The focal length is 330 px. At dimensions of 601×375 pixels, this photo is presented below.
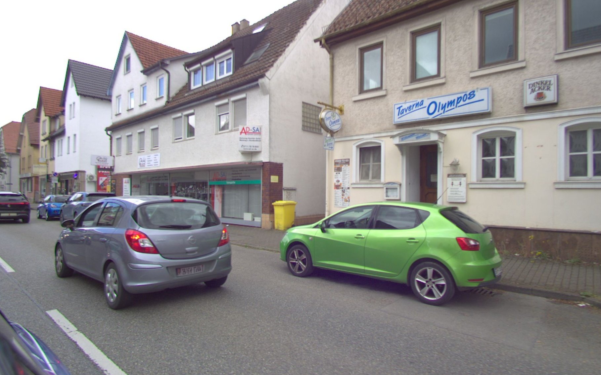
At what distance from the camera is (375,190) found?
9.75m

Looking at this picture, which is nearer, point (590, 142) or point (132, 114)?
point (590, 142)

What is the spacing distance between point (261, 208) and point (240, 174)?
2.04 meters

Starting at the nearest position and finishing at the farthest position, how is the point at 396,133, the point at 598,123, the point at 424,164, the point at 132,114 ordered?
the point at 598,123, the point at 396,133, the point at 424,164, the point at 132,114

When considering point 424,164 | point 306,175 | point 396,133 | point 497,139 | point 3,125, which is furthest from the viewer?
point 3,125

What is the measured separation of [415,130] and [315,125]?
7.09m

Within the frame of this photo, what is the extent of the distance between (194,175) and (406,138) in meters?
11.3

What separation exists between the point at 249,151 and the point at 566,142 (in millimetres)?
10222

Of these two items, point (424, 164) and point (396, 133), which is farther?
point (424, 164)

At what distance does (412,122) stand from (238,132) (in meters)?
7.62

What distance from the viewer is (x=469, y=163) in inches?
318

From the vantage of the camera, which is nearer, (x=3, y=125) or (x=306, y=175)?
(x=306, y=175)

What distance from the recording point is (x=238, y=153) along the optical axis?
1410 cm

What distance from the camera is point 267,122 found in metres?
12.9

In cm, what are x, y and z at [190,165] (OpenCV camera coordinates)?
(-559, -111, 1673)

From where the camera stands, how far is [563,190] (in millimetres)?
6896

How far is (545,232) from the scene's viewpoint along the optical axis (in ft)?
23.0

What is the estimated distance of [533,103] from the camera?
7.24 m

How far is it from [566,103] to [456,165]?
2433 millimetres

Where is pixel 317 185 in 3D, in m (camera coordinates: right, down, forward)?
(0.76, -0.10, 15.01)

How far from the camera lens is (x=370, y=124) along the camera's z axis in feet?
32.7

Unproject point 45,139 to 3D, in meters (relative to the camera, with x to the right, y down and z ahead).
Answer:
(-27.59, -5.04, 35.76)

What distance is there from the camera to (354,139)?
404 inches
